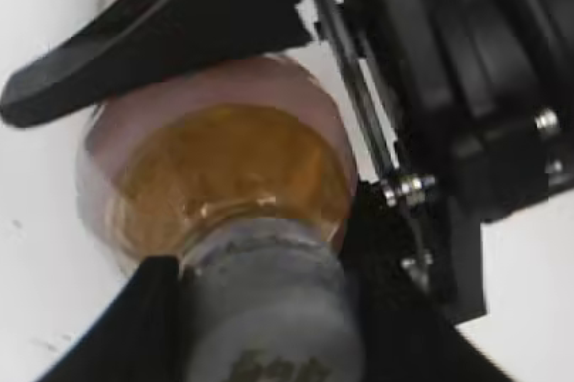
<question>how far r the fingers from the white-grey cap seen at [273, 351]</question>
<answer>1.7 centimeters</answer>
